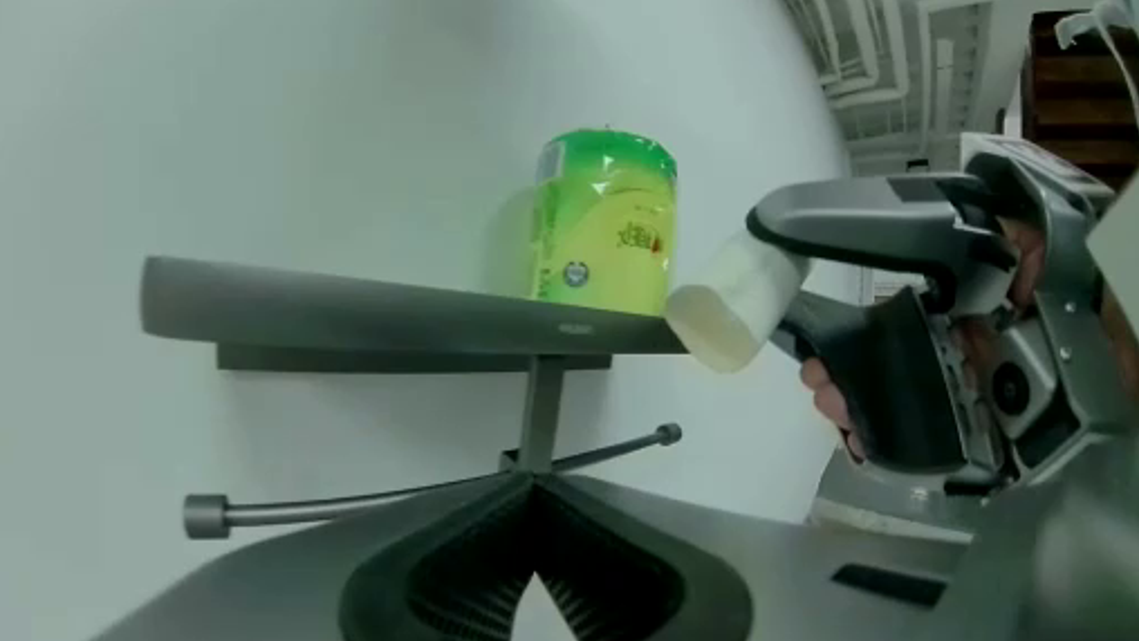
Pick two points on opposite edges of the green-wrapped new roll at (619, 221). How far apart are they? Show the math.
Physical size ≈ 7.8 cm
Edges: (534, 213), (672, 226)
Size in the image = sqrt((672 - 534)^2 + (226 - 213)^2) = 139 px
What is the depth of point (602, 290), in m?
0.17
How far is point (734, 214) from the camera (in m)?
0.41
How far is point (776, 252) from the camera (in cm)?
12.0
